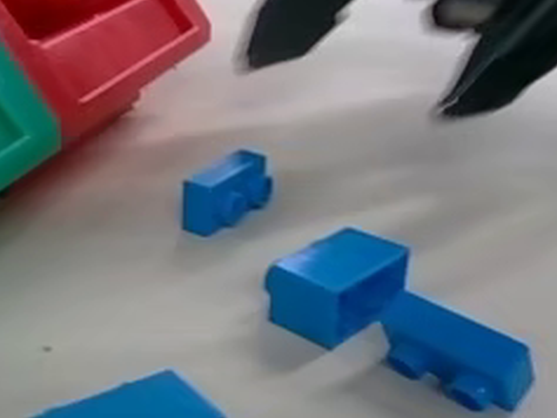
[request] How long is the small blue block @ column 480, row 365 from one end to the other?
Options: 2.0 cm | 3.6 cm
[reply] 3.6 cm
